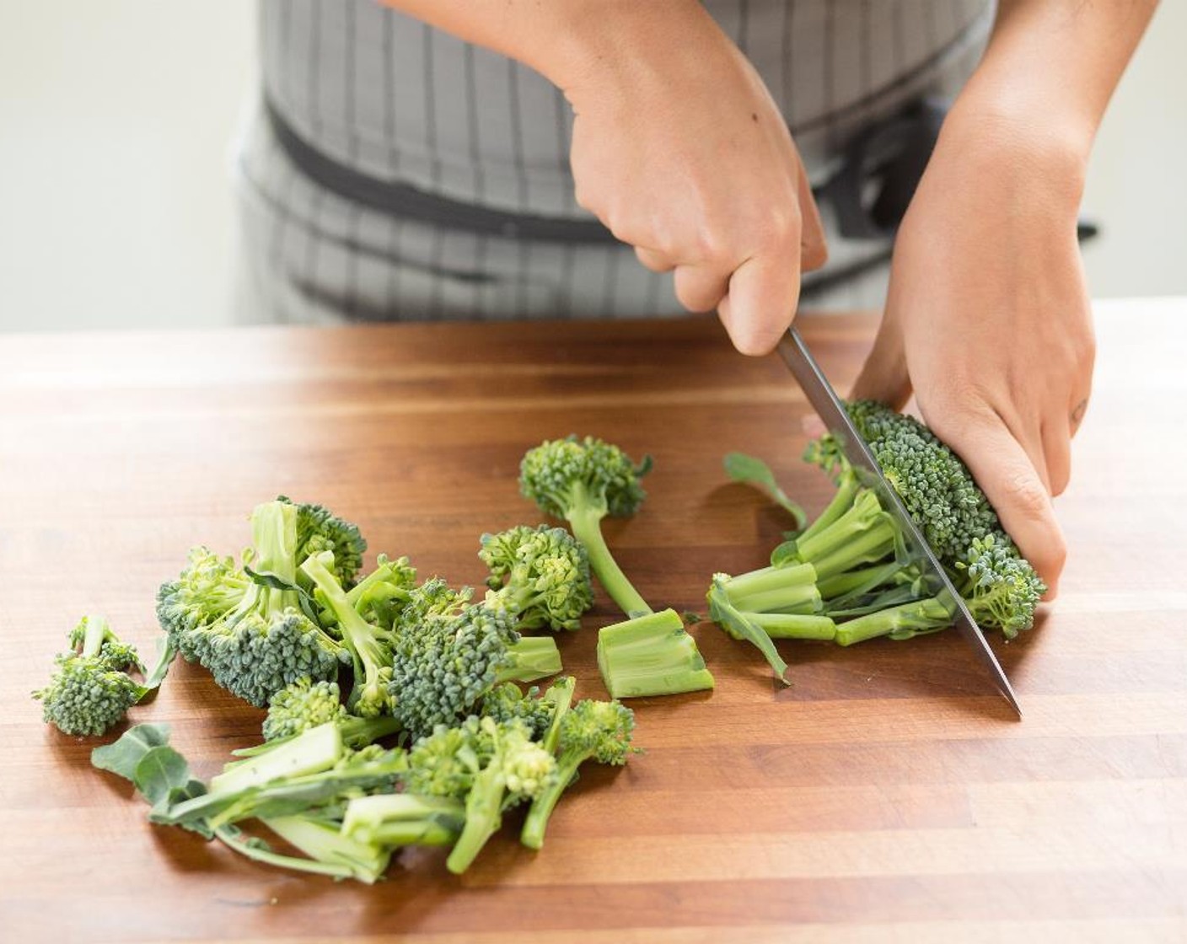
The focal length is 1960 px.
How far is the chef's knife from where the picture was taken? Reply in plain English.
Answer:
Somewhere near 694 mm.
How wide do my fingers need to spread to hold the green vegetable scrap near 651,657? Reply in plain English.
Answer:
28 mm, roughly.
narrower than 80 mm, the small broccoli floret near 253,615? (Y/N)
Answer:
Y
